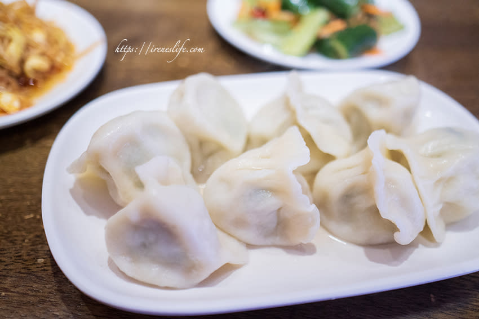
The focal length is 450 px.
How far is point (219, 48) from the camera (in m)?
0.332
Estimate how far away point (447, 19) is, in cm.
39.5
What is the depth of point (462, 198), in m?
0.212
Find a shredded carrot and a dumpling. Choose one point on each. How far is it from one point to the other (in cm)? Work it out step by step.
Shredded carrot: pixel (332, 28), depth: about 34.4 cm
Dumpling: pixel (169, 232), depth: about 18.9 cm
Difference across the image: about 16.6 cm
Depth difference = 34.4 - 18.9 = 15.5 cm
Distance = sqrt(difference across the image^2 + depth difference^2) = sqrt(16.6^2 + 15.5^2) = 22.7 cm
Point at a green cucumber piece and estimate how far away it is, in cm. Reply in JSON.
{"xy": [348, 42], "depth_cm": 31.7}
